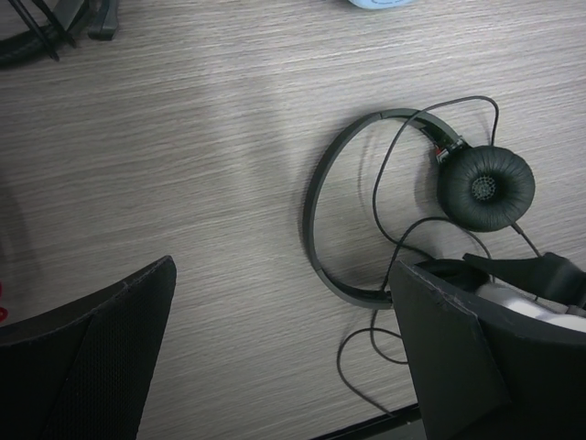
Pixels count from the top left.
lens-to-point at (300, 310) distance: 30.6 cm
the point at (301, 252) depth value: 29.6 cm
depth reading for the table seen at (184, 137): 25.6 cm
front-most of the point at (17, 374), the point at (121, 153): the point at (17, 374)
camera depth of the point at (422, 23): 27.9 cm
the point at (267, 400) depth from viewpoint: 31.7 cm
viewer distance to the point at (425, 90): 29.1 cm
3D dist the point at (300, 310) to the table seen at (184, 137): 16.7 cm
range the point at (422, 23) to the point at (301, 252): 20.5 cm
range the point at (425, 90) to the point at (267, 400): 29.6 cm
